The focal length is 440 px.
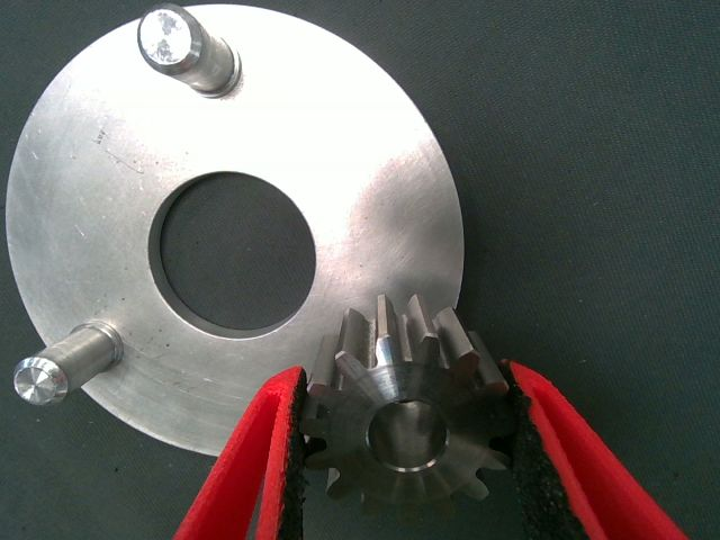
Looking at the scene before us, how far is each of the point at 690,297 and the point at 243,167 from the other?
14.2cm

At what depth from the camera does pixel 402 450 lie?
8.3 centimetres

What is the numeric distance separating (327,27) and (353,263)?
6.6 centimetres

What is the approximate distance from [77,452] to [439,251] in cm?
14.3

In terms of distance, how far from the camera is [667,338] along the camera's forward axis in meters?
0.138

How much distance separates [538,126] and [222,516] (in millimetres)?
122

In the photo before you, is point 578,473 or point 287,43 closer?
point 578,473

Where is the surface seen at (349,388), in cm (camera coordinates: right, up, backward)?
(-0.2, -2.1, -8.1)

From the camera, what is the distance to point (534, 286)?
13.4 cm

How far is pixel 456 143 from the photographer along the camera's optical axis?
0.409ft

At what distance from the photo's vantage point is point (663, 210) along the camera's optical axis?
12.9cm

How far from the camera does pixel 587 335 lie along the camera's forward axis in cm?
13.8

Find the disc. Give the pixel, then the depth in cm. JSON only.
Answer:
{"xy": [371, 180], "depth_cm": 12.1}

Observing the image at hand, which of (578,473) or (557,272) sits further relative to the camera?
(557,272)

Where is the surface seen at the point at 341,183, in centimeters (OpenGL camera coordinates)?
(-0.6, 2.6, -12.1)

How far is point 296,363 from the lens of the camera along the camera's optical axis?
0.134m

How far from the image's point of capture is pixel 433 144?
0.391ft
